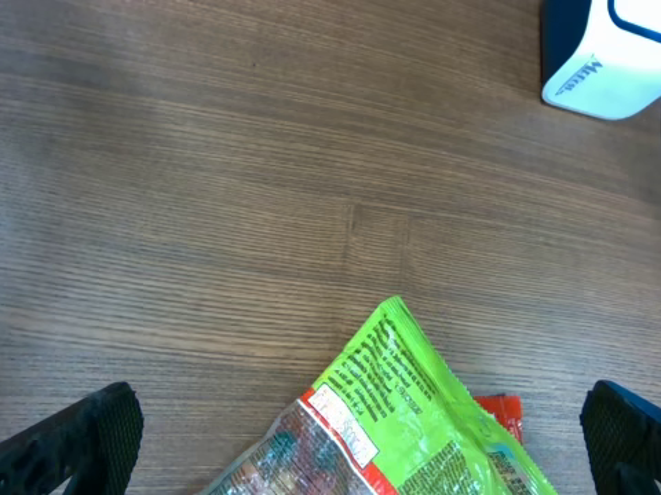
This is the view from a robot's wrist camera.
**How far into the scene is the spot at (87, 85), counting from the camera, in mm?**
Estimated at 249 millimeters.

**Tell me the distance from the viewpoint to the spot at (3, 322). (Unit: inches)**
Looks like 8.6 inches.

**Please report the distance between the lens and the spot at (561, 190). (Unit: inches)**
Somewhere near 12.3 inches.

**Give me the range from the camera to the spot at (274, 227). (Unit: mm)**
Roughly 257 millimeters.

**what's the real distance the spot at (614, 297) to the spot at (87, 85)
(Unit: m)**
That's roughly 0.361 meters.

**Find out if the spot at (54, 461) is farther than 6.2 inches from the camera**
no

